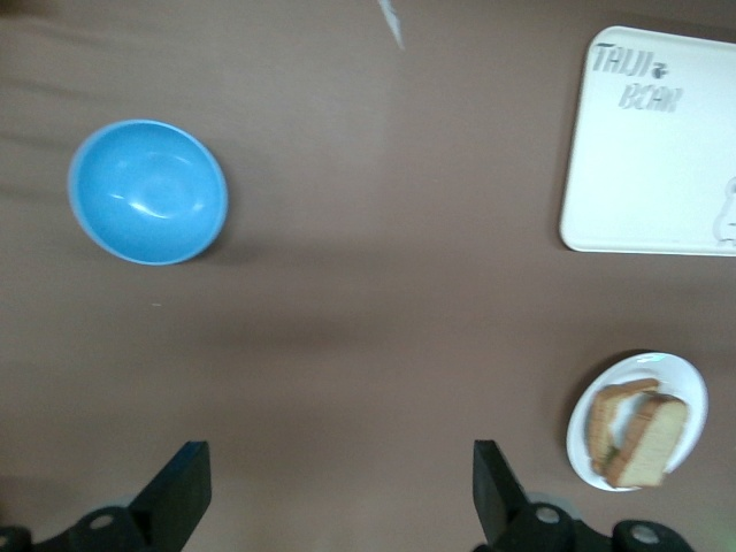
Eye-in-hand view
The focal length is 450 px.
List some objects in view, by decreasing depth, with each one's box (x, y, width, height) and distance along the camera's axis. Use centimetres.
white plate: [567, 352, 140, 140], 63.8 cm
bread slice: [586, 378, 73, 97], 60.6 cm
bread slice: [606, 393, 82, 95], 59.6 cm
white rectangular tray: [560, 26, 176, 229], 57.0 cm
blue bowl: [69, 120, 159, 144], 44.8 cm

